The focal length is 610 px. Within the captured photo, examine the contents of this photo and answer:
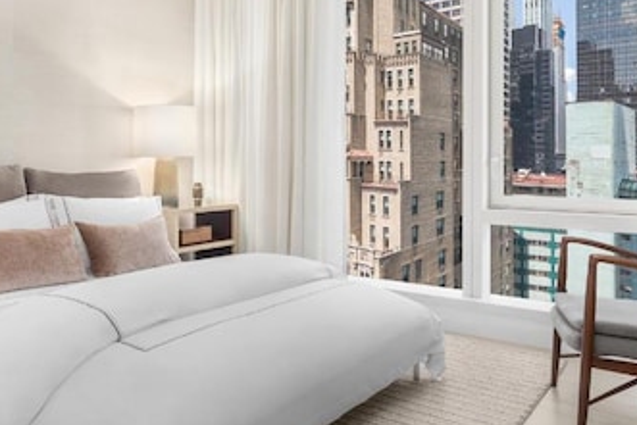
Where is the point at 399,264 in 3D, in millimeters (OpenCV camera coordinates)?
(552, 351, 4262)

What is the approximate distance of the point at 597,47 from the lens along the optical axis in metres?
3.41

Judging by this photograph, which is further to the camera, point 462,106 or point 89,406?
point 462,106

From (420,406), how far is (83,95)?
2.85 m

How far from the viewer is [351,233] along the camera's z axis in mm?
4352

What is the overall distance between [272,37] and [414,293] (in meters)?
2.02

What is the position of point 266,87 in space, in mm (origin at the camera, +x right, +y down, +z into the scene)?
(-374, -893, 4259)

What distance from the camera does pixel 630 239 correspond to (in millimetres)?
3342

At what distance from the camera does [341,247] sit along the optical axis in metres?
4.11

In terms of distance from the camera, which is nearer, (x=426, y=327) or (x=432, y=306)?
(x=426, y=327)

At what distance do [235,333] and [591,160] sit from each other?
2.40 m

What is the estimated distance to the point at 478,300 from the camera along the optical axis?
3.71 metres

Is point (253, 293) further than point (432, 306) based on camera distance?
No

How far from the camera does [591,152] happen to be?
3.46 metres

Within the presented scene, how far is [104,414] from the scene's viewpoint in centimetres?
156

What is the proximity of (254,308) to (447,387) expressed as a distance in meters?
1.08

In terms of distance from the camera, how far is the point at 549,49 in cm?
357

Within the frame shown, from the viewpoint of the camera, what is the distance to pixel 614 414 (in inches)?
102

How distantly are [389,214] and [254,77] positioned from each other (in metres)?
1.37

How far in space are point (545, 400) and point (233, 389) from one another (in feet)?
5.20

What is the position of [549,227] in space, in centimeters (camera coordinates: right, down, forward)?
(131, 8, 355)

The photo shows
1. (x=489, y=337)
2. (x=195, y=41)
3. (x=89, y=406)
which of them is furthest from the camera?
(x=195, y=41)

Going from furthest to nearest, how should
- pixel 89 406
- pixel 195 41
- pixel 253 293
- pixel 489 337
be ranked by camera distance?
pixel 195 41
pixel 489 337
pixel 253 293
pixel 89 406
